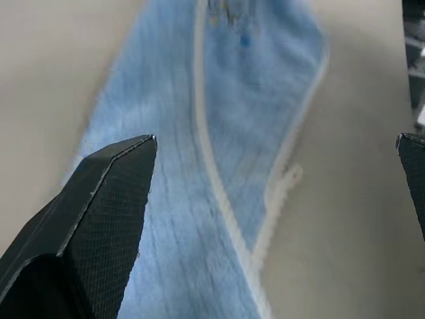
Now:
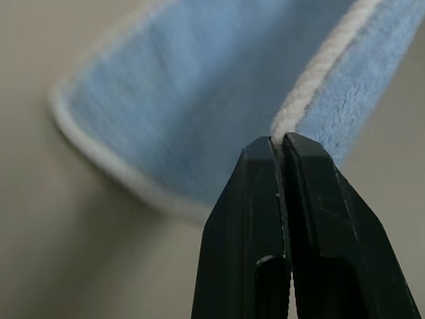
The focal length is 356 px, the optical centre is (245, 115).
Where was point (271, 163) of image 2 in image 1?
on the gripper
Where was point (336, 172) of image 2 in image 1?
on the gripper
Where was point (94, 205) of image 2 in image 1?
out of view
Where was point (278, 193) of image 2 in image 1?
on the gripper
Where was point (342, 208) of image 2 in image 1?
on the gripper
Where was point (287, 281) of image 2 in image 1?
on the gripper
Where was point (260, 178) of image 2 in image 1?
on the gripper
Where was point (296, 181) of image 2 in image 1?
on the gripper
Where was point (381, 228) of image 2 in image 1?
on the gripper
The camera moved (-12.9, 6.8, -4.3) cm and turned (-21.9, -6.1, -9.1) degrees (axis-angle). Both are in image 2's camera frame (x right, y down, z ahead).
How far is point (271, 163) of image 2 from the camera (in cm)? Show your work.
Same point in image 1: it moves with the camera, so can't triangulate
Depth ≈ 7.7 cm
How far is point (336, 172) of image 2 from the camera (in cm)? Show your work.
Same point in image 1: it moves with the camera, so can't triangulate
Depth ≈ 7.5 cm
